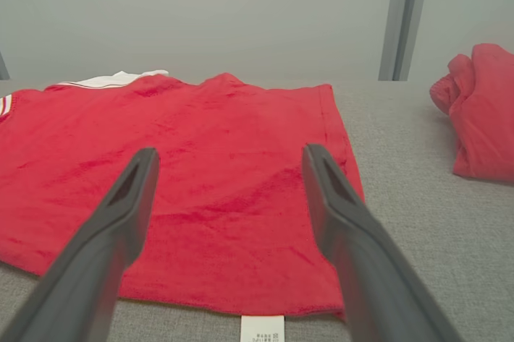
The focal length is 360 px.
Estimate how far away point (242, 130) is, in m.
0.360
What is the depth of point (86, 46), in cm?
88.2
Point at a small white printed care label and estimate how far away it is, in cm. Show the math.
Pixel: (263, 328)
Edge pixels: (240, 336), (284, 336)
Size in pixels = 284 - 240 = 44 px
True size ≈ 2.4 cm
Depth = focal length * true size / size in pixels = 360 * 2.4 / 44 = 19.6 cm
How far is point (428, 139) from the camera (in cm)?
35.0
